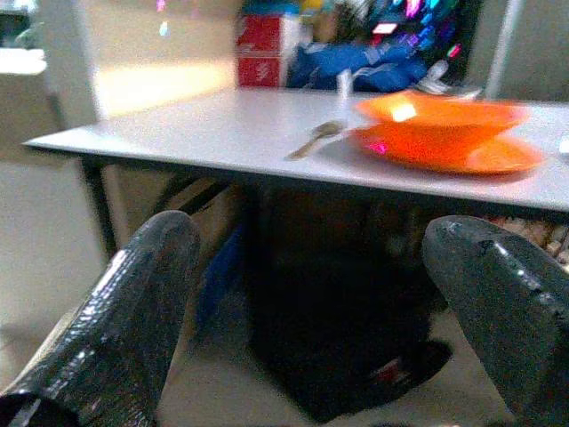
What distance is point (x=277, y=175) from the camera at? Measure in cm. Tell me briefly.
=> Roughly 40.7 centimetres.
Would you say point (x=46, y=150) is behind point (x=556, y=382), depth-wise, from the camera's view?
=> yep
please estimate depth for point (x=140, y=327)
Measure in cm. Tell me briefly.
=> It's 6.5 centimetres away.
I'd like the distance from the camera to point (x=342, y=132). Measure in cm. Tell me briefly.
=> Approximately 56.4 centimetres.
